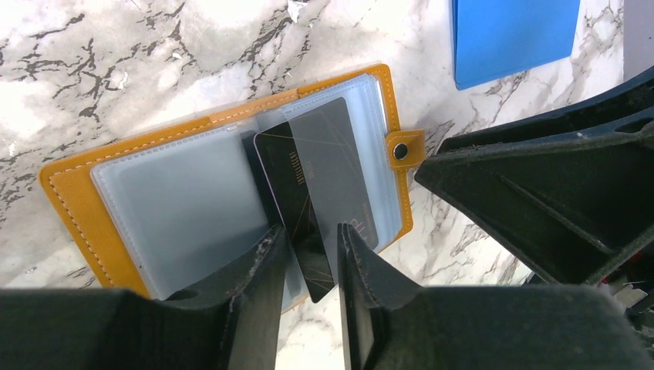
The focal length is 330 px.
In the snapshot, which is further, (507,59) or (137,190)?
(507,59)

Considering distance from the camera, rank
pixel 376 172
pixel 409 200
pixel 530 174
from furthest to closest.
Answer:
pixel 409 200 > pixel 376 172 > pixel 530 174

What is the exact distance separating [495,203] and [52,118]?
17.1 centimetres

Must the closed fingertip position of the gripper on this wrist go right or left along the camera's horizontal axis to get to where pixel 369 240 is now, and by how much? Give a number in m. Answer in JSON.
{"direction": "right", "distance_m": 0.029}

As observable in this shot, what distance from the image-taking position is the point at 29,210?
0.110m

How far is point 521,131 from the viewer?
0.533 ft

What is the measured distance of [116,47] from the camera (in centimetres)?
11.5

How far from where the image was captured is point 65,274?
0.119 metres

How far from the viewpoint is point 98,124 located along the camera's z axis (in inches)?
4.58

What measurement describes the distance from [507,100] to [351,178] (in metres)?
0.167

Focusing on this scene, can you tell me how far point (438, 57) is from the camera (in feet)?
0.676

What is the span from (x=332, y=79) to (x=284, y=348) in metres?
0.145

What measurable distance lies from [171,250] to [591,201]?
0.161 meters

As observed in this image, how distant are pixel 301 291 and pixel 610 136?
13.9 centimetres

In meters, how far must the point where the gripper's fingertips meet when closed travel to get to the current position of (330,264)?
0.028

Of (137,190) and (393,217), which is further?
(393,217)

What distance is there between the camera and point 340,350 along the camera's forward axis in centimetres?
20.6

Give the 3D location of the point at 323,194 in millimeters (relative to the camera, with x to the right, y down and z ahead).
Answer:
(-3, 3, 160)

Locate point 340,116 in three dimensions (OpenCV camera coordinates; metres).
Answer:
(0.005, -0.035, 0.161)

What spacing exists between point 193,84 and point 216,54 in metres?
0.016

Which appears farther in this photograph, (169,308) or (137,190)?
(137,190)

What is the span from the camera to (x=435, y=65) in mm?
206

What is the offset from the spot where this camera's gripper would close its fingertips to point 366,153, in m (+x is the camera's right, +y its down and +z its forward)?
(0.026, -0.037, 0.026)

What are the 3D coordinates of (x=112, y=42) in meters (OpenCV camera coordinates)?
(-0.075, -0.051, 0.114)

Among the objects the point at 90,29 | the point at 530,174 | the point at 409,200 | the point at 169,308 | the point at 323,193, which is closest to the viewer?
the point at 169,308

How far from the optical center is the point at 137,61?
0.119 m

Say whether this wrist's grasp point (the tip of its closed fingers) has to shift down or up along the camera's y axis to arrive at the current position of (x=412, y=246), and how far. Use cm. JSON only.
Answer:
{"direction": "down", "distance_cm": 2.0}
